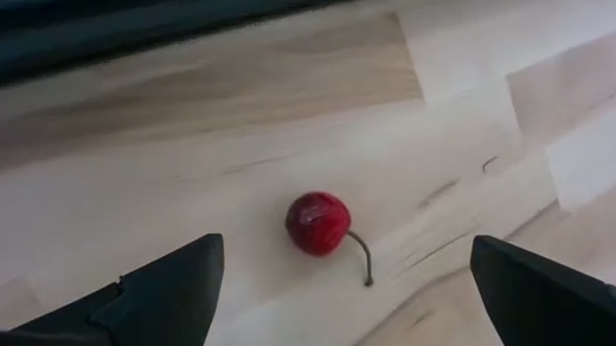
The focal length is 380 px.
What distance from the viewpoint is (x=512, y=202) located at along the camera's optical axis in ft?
0.641

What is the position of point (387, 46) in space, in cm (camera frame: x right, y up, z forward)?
(3.5, 5.5, 16.8)

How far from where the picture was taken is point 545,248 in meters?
0.204

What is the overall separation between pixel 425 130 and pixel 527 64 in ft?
0.260

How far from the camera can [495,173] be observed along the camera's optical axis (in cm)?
19.1

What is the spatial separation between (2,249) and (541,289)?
144 mm

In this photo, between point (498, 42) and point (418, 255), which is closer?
point (418, 255)

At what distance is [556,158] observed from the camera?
0.210 m

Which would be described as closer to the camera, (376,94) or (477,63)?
(376,94)

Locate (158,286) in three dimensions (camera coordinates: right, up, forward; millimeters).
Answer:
(-28, -21, 72)

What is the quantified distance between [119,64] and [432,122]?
0.427 ft

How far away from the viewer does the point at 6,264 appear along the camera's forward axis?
0.373 feet

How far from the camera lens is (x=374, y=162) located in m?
0.164

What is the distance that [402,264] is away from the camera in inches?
6.60

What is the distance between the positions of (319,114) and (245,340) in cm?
9.1

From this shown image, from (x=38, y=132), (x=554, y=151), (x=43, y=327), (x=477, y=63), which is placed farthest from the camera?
(x=554, y=151)

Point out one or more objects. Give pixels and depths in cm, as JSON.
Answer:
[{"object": "small red cherry", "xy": [318, 223], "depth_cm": 13.3}, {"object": "dark frame rail", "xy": [169, 26], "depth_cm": 12.4}]

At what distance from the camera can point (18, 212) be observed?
0.115 m
